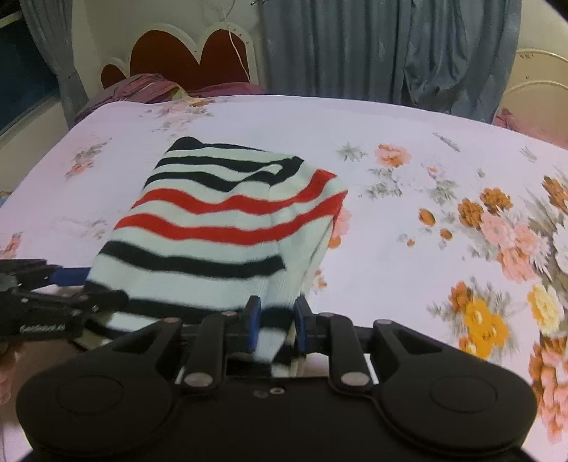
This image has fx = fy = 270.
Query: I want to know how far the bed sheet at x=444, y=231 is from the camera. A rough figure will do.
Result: 10 inches
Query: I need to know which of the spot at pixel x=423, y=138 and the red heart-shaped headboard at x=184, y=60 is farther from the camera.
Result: the red heart-shaped headboard at x=184, y=60
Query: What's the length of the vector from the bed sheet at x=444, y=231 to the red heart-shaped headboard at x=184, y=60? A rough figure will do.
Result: 71 inches
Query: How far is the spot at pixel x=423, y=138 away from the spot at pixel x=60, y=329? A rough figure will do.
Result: 20 inches
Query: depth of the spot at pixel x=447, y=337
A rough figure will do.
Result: 7 inches
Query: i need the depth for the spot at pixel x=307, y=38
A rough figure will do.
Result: 46 inches
